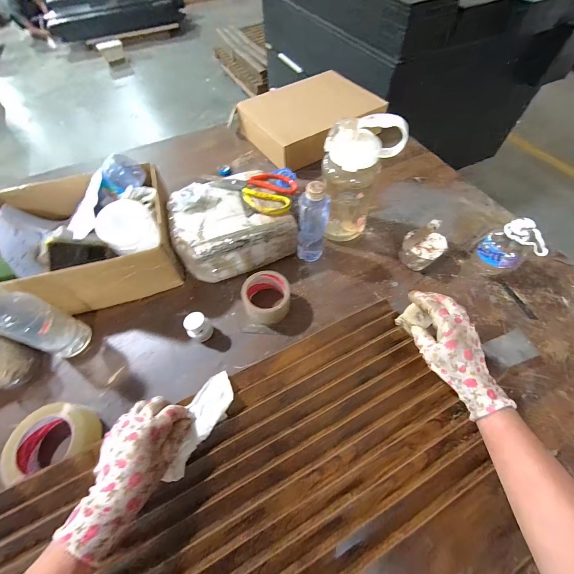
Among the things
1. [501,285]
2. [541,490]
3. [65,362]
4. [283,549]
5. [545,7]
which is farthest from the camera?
[545,7]

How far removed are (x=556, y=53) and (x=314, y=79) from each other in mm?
1288

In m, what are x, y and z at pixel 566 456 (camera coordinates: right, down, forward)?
(0.415, 0.252, 0.395)

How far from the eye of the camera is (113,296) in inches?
20.97

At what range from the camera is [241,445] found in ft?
1.178

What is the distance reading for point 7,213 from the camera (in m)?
0.539

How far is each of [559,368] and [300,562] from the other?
51.4 cm

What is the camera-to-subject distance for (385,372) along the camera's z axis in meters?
0.405

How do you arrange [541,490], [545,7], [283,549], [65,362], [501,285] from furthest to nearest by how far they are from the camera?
[545,7]
[501,285]
[65,362]
[283,549]
[541,490]

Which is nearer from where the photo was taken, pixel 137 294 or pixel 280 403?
pixel 280 403

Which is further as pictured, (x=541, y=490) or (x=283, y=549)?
(x=283, y=549)

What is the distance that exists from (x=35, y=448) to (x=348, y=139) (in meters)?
0.695

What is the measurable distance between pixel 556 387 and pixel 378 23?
130.8cm

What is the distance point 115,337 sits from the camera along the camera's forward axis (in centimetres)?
50.6

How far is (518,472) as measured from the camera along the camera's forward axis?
0.904 feet

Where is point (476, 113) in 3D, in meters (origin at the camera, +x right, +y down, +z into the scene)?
(0.996, -0.912, 1.395)

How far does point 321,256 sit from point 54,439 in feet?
1.862

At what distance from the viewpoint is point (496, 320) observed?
509mm

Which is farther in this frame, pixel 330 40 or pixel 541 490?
pixel 330 40

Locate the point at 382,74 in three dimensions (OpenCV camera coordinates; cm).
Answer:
(38.6, -86.3, 107.6)

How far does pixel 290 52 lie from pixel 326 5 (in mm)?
398

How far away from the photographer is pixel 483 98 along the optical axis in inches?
53.26

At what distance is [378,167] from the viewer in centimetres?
50.1
